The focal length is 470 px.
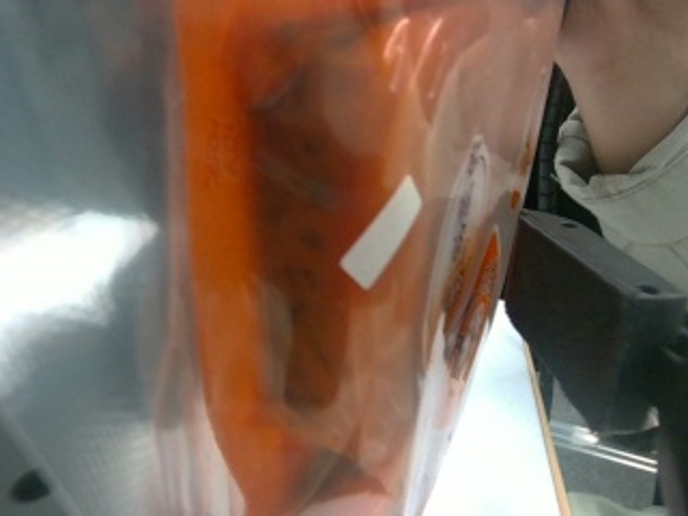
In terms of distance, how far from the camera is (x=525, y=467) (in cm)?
28.5

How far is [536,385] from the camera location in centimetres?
36.3

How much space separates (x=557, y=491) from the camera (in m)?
0.272

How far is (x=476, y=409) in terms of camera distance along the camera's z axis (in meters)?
0.328
